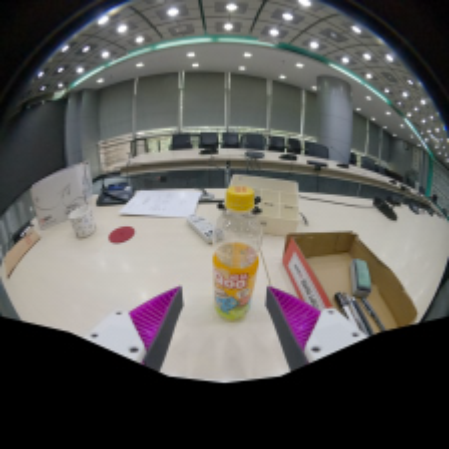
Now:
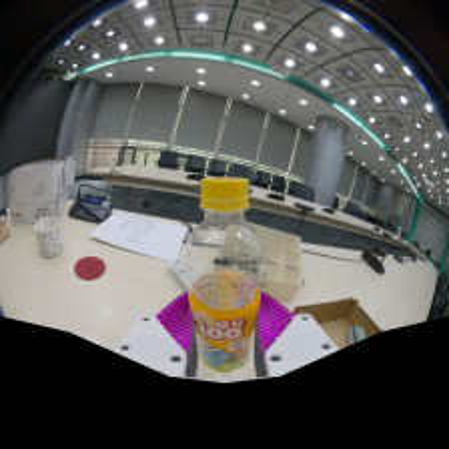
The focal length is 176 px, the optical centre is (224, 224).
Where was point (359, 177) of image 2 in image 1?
[372, 132]
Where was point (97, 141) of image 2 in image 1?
[106, 141]
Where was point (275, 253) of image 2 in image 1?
[274, 197]
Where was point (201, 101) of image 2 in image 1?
[200, 81]
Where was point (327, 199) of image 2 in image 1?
[342, 155]
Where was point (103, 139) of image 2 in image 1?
[111, 138]
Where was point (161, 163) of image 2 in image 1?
[174, 145]
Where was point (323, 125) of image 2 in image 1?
[324, 84]
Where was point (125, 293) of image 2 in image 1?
[151, 244]
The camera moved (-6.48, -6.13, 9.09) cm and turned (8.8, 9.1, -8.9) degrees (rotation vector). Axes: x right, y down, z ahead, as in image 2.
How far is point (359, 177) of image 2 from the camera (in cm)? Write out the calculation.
Same point in image 1: (372, 132)
Lens distortion: too large to triangulate
Depth ≈ 680.2 cm
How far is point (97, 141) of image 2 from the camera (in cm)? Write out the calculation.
Same point in image 1: (106, 141)
Lens distortion: too large to triangulate
Depth ≈ 366.8 cm
